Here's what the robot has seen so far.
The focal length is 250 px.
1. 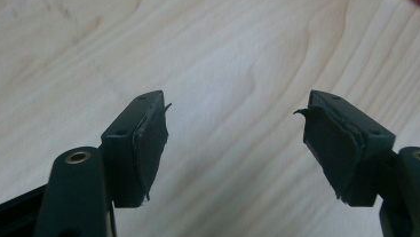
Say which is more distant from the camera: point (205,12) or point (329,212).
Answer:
Point (205,12) sits farther back.
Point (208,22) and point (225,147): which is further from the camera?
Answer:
I think point (208,22).
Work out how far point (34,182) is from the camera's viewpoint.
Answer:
The depth is 12.1 centimeters.
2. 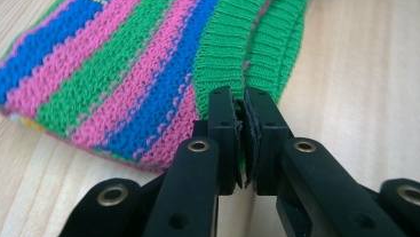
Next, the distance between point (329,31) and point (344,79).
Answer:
Looks like 3.1 centimeters.
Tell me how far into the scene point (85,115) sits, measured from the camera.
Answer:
Around 10.1 centimeters.
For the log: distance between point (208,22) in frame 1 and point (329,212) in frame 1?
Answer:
Close to 13.3 centimeters.
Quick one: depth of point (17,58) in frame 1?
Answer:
14.9 centimeters, roughly.
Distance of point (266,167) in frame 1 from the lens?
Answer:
I'd say 12.4 centimeters.
